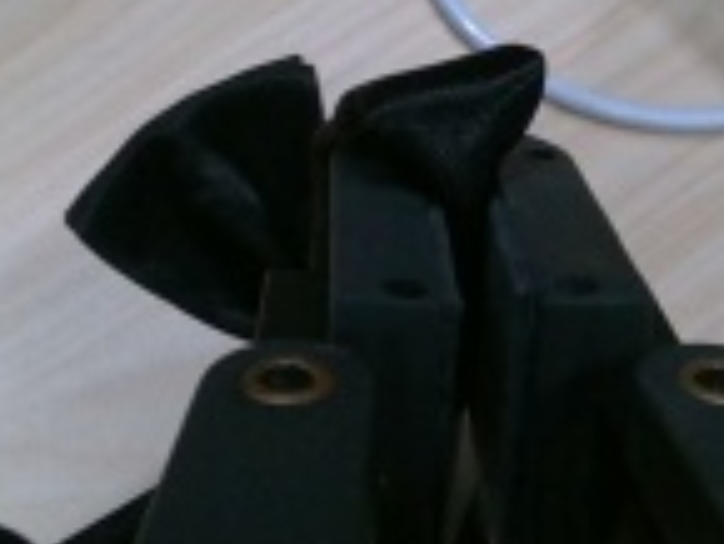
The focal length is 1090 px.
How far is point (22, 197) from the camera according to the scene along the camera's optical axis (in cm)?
25.8

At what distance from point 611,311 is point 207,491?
0.115ft

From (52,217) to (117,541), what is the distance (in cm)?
19.4

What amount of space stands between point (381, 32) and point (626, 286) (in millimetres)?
203

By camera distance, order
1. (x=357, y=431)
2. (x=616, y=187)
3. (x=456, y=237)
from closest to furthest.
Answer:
1. (x=357, y=431)
2. (x=456, y=237)
3. (x=616, y=187)

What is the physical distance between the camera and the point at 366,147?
111 mm

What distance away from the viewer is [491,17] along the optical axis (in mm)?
281

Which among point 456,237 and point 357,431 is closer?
point 357,431

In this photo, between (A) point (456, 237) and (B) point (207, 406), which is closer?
(B) point (207, 406)

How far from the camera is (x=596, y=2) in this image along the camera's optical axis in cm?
28.3

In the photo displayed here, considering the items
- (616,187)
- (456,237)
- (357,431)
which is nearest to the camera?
(357,431)

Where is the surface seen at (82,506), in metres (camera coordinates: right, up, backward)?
(-0.059, -0.049, -0.232)

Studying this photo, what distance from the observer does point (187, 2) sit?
11.03 inches

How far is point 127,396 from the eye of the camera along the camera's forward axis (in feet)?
0.79

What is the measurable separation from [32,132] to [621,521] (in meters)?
0.21

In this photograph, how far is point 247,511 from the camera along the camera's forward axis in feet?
0.21

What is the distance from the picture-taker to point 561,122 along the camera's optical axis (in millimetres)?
269

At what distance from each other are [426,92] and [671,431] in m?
0.05

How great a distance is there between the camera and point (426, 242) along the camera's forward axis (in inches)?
3.74

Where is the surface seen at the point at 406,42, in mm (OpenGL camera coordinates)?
(12, 59, -277)

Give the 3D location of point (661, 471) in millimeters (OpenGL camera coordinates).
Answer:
(20, -13, -73)

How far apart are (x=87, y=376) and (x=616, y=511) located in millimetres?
176

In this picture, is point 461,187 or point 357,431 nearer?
point 357,431
